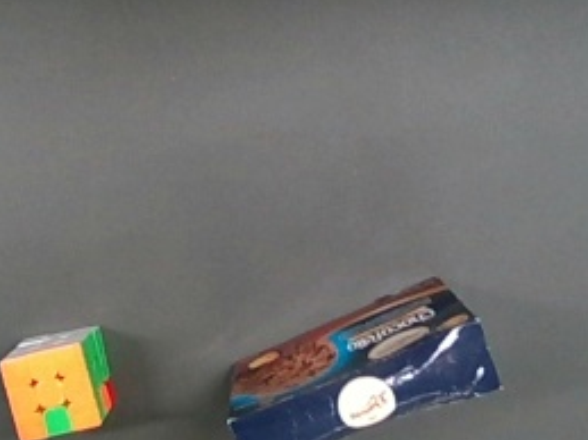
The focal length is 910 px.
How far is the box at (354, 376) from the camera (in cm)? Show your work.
Physical span ≈ 15.7 cm
Opposite edges: (229, 425), (483, 326)
Apparent span = √((483 − 229)² + (425 − 326)²) = 273 px
Distance from the camera = focal length × physical span ÷ apparent span = 910 × 15.7 ÷ 273 = 52.3 cm
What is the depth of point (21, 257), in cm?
63.1
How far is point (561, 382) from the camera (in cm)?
62.8
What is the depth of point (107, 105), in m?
0.624
